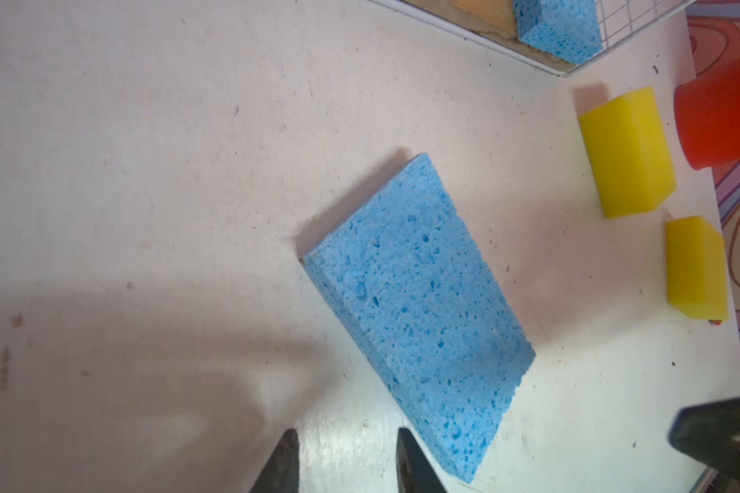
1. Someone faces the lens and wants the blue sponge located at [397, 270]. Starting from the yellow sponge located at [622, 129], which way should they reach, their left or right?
right
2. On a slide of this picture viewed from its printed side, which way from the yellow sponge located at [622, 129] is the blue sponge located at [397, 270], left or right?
left
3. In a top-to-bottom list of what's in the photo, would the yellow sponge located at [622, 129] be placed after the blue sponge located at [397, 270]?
no
